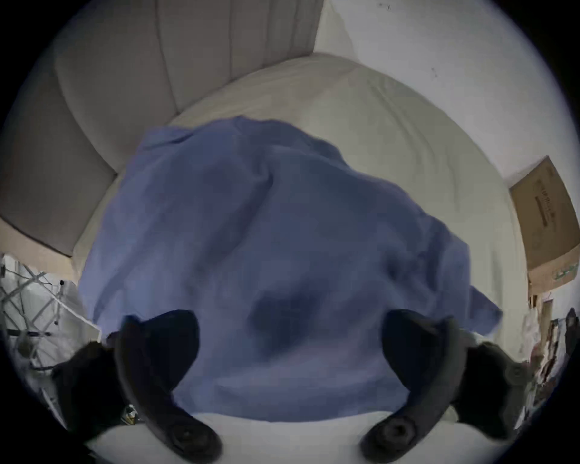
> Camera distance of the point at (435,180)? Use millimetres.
I'd estimate 199 millimetres.
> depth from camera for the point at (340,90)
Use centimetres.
Roughly 25.8 centimetres.
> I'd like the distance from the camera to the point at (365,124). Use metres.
That's 0.219 metres.
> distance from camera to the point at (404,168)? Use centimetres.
19.6 centimetres, roughly.
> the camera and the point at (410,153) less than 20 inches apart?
yes
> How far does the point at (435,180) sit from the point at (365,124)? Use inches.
Around 5.6 inches, point to point.
